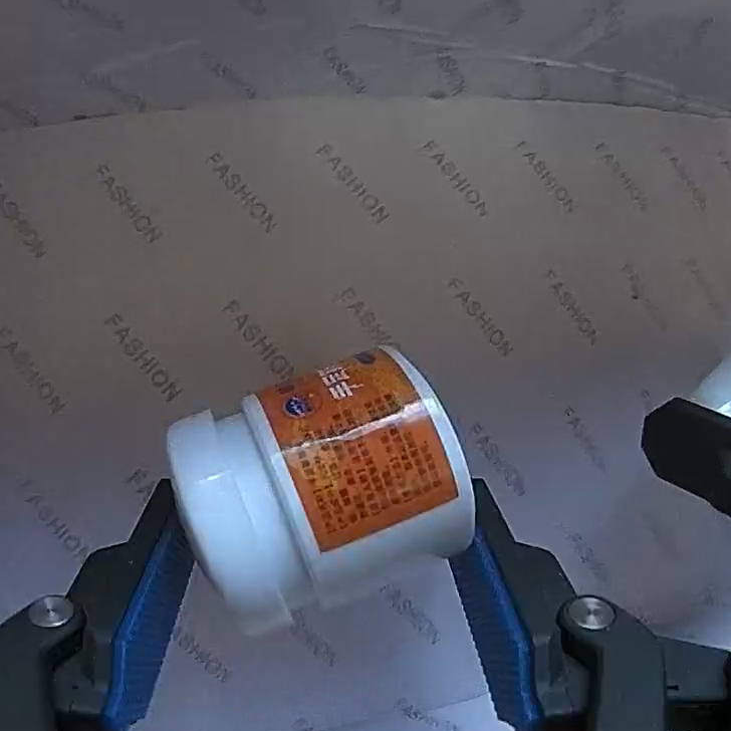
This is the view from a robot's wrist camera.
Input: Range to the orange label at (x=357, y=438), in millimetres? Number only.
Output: 91
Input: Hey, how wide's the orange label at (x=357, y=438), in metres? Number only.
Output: 0.023
